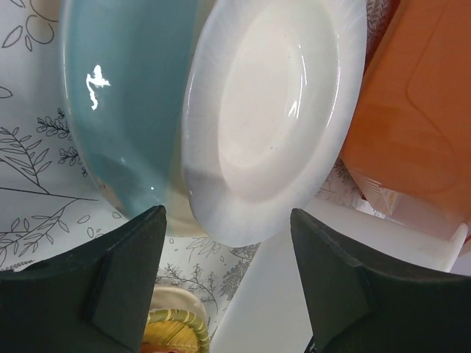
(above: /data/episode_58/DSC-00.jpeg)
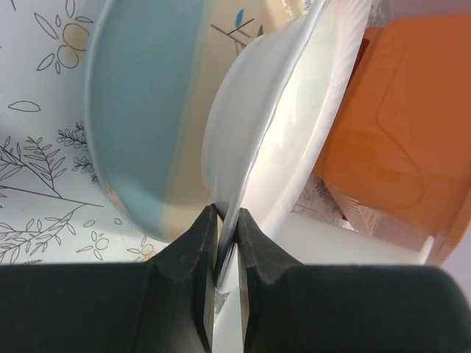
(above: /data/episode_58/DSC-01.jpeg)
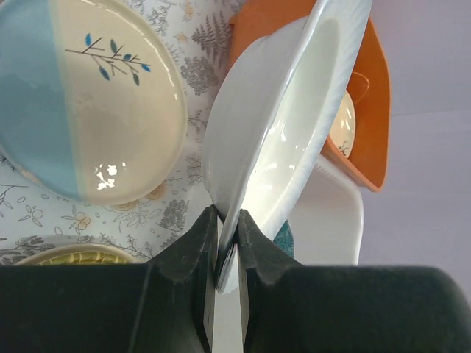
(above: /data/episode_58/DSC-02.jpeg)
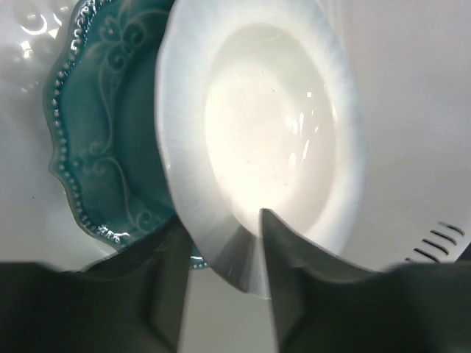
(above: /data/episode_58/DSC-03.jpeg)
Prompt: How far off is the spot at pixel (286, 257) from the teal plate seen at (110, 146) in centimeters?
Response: 12.4 cm

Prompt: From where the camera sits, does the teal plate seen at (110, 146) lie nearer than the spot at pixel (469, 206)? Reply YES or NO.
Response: YES

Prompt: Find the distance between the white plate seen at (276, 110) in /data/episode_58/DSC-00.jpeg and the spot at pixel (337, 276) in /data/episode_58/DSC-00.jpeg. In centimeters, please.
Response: 15.0 cm

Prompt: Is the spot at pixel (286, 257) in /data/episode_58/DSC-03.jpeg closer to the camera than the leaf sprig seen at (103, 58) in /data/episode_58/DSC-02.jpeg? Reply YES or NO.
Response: YES

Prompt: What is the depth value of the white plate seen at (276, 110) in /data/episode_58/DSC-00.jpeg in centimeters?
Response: 21.3 cm

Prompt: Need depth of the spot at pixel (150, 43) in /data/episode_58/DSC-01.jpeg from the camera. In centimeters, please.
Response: 15.1 cm

